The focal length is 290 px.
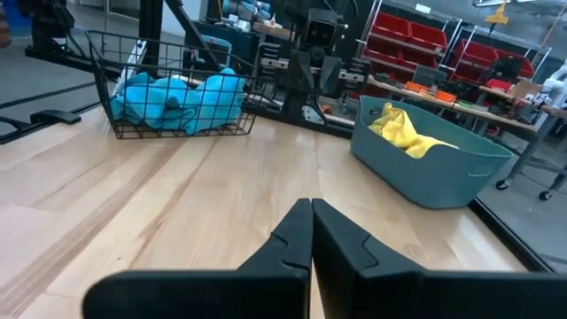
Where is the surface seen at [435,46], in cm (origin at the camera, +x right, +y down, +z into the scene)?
(196.8, -150.6, 373.5)

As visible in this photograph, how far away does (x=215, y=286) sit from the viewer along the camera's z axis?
0.113ft

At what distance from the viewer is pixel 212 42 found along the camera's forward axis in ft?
7.594

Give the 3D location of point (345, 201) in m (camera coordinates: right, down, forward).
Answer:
(0.091, 0.062, 0.438)

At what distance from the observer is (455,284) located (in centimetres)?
3.5

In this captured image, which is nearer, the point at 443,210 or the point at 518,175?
the point at 443,210

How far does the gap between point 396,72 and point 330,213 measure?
4227mm

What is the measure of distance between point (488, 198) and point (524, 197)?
642 mm

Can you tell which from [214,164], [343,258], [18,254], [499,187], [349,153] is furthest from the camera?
[499,187]

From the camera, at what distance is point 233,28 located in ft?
7.706

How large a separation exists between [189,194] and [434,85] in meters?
3.278

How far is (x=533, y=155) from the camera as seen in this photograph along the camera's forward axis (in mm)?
3096

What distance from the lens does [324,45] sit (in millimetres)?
465

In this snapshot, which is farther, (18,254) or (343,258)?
(18,254)

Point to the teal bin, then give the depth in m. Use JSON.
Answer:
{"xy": [425, 173], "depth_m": 0.454}

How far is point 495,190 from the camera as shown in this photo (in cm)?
299.8

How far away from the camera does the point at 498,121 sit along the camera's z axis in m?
2.909

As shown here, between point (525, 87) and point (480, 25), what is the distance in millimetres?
1364
